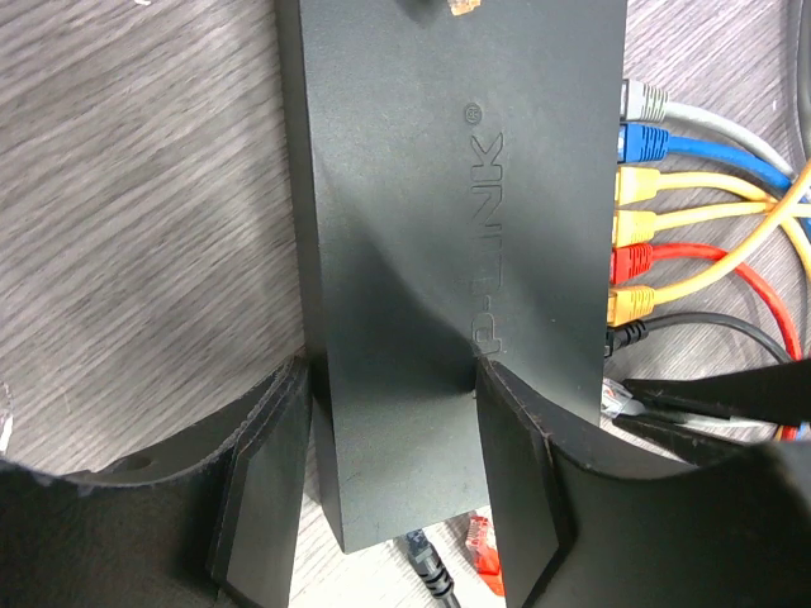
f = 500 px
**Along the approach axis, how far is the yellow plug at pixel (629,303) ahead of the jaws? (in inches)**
approximately 1.4 in

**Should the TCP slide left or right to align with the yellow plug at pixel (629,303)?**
right

